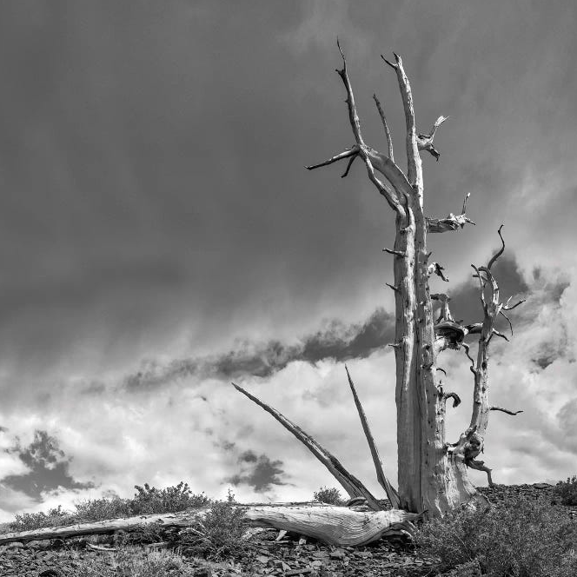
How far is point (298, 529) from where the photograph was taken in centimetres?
1010

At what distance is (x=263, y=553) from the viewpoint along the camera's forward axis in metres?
8.97

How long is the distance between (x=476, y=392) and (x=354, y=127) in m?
7.11

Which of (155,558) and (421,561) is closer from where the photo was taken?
(155,558)

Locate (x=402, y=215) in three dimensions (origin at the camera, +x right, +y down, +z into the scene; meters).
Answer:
(2.70, -1.71, 13.87)

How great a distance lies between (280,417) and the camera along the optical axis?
13.0 m

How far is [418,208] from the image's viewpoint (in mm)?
14039

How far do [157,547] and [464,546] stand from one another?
4.51 m

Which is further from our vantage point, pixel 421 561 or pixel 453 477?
pixel 453 477

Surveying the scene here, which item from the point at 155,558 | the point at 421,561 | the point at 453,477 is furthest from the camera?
the point at 453,477

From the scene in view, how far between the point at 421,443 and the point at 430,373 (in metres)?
1.43

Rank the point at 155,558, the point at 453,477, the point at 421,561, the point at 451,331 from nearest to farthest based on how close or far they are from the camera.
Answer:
1. the point at 155,558
2. the point at 421,561
3. the point at 453,477
4. the point at 451,331

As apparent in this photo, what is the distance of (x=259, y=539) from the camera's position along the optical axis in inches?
381

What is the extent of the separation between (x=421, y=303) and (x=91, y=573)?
27.9 feet

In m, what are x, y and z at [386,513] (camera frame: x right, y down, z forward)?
(1.79, 4.12, 10.73)

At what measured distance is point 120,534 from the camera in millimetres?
9454

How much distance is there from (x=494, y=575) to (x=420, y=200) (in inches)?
349

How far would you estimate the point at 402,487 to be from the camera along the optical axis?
462 inches

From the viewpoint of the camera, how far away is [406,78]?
15429mm

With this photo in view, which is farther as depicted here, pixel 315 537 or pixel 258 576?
pixel 315 537

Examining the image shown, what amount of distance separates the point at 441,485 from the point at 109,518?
636 centimetres

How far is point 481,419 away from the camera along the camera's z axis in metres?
12.4

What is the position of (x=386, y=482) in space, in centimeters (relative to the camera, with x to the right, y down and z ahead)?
(201, 400, 1210)
